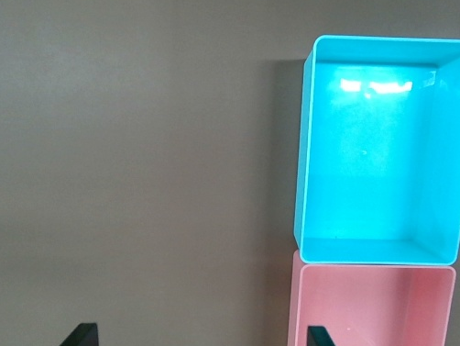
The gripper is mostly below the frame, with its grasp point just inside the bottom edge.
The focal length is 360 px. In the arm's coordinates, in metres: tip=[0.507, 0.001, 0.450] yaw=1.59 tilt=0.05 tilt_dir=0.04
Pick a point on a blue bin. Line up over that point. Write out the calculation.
Blue bin: at (303, 157)
Spot straight below the gripper: (220, 195)
Offset right in the image: about 0.128 m
Offset up in the image: about 0.065 m
Image right, in the arm's axes = (cos(yaw), sin(yaw)) = (cos(1.59), sin(1.59)) = (-0.019, 1.000)
Image up, in the arm's axes = (-sin(yaw), cos(yaw)) = (-1.000, -0.019)
Move = offset right * image right + offset up * image up = 0.128 * (-0.019, 1.000) + 0.065 * (-1.000, -0.019) = (-0.067, 0.127) m
Goal = tip + move = (0.507, 0.001) + (-0.067, 0.127) = (0.440, 0.128) m
Length of the move = sqrt((-0.067)^2 + 0.127^2) = 0.144 m
Already lined up (within 0.02 m)? 0.144 >= 0.02, so no
